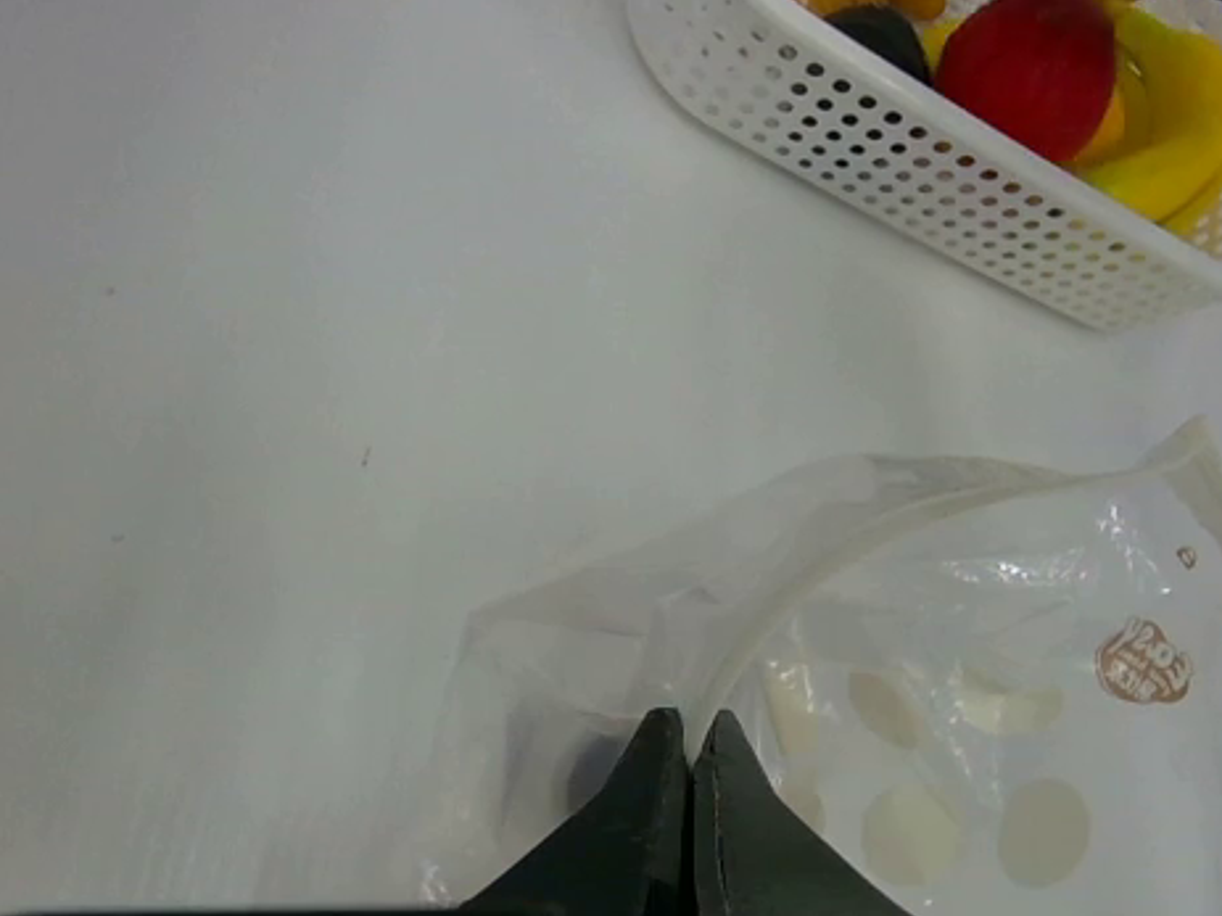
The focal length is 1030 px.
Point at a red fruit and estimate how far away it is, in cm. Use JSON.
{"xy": [1030, 62], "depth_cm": 40.4}
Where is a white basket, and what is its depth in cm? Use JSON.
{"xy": [737, 51], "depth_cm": 36.3}
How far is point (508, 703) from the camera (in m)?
0.326
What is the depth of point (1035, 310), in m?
0.488
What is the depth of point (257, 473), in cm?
30.7
